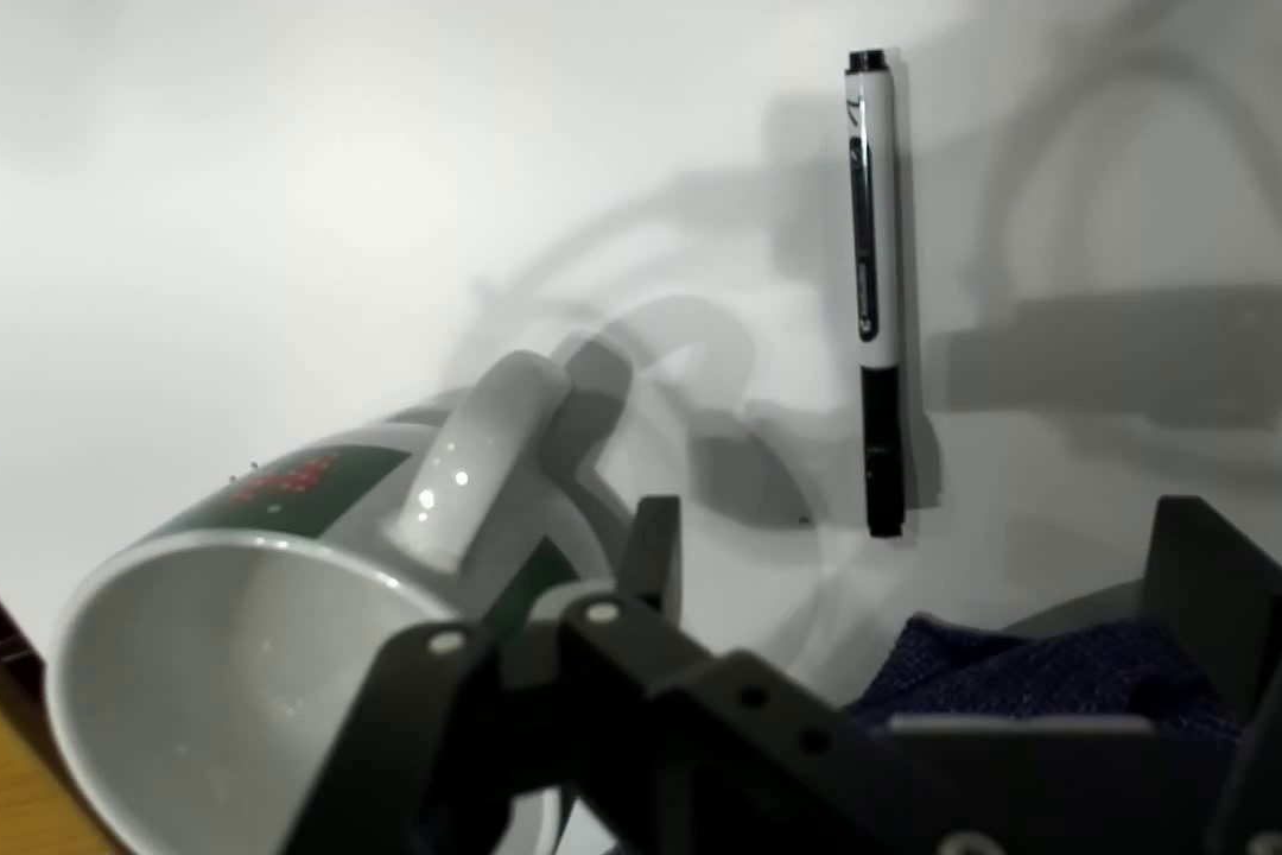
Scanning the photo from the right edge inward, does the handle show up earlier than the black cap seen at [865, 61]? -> no
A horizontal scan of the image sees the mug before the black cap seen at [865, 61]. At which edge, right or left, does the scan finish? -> right
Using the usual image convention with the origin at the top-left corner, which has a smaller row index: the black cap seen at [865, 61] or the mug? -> the black cap
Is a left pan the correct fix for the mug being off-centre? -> yes
